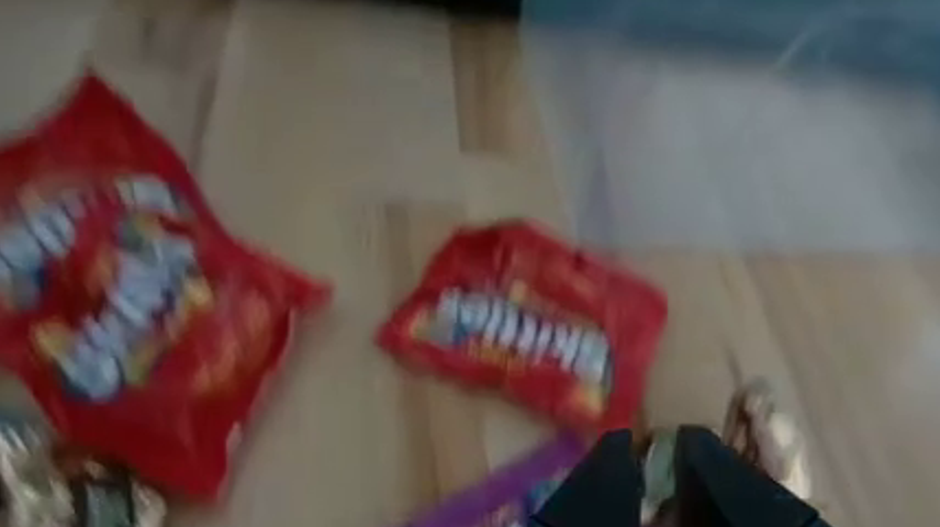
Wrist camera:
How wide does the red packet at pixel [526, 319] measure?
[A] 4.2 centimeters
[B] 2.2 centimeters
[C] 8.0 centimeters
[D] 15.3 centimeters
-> C
